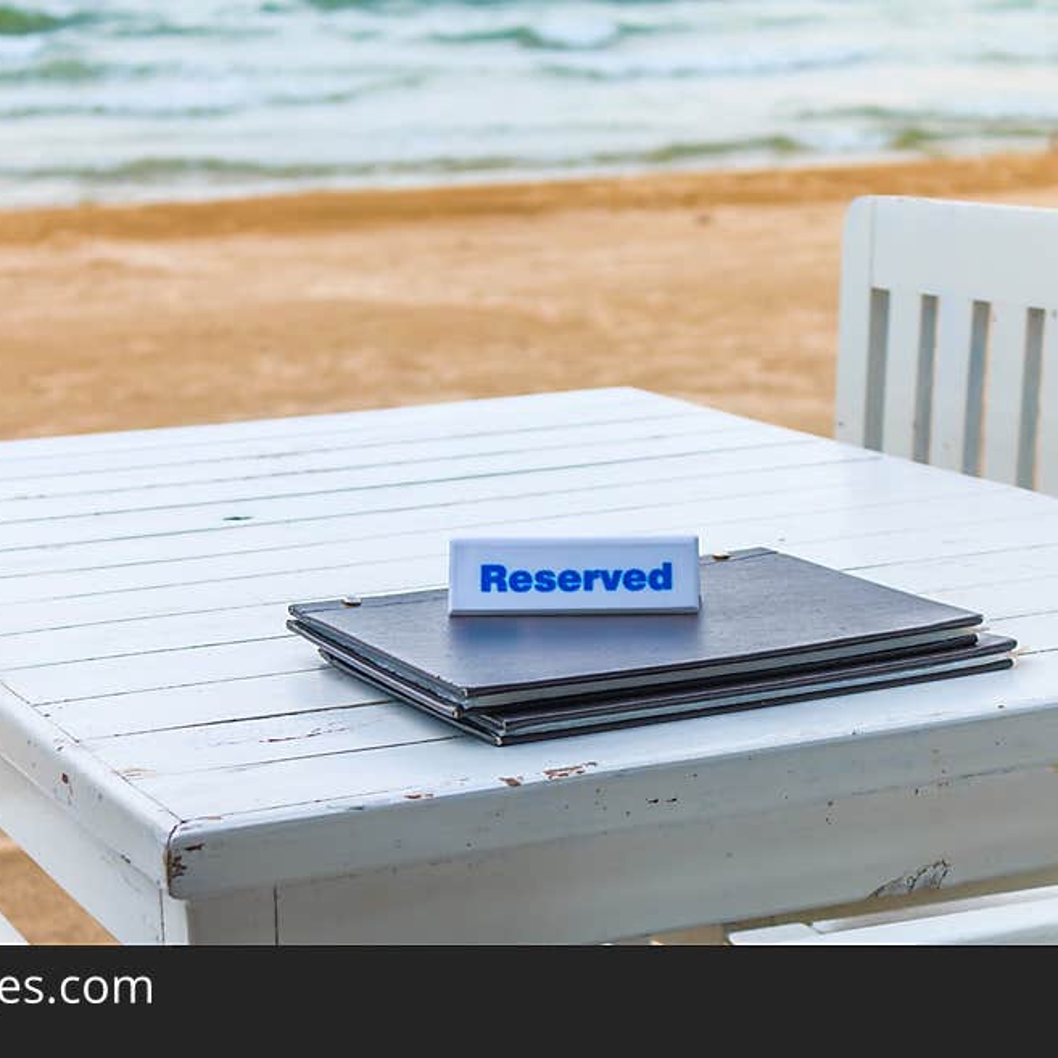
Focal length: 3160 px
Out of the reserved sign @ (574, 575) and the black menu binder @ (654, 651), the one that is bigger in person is the black menu binder.
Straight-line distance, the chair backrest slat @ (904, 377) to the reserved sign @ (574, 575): 1.0 metres.
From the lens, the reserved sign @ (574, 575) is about 1.7 metres away.
